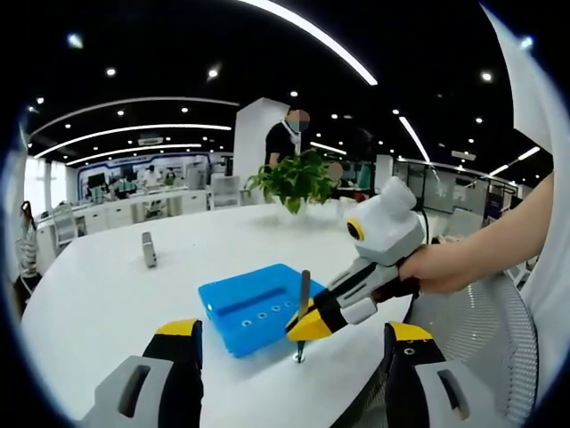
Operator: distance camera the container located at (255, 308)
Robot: Roughly 294 mm
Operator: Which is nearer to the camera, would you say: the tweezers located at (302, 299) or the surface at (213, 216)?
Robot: The tweezers located at (302, 299)
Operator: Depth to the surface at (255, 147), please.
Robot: Roughly 3042 mm
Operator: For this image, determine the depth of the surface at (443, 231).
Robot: Roughly 1110 mm
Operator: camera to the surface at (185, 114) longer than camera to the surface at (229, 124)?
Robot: No
